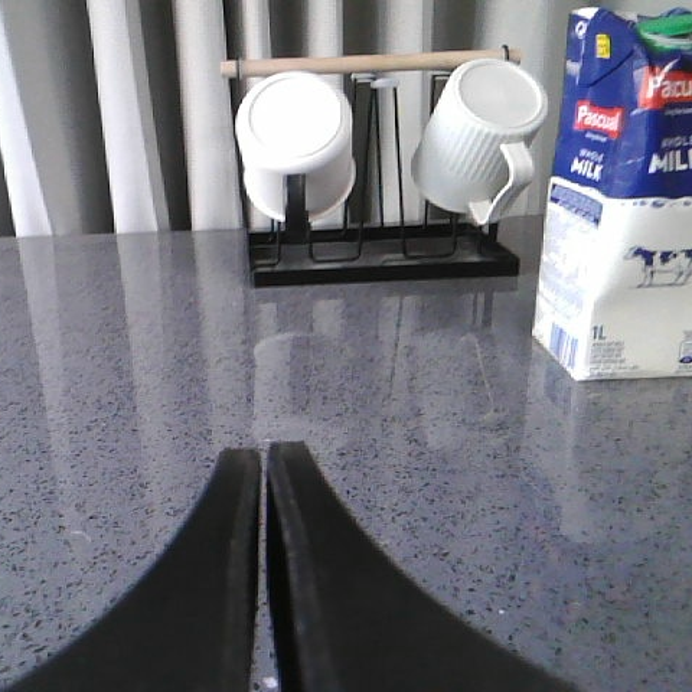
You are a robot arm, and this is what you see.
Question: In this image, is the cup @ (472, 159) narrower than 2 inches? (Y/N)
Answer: N.

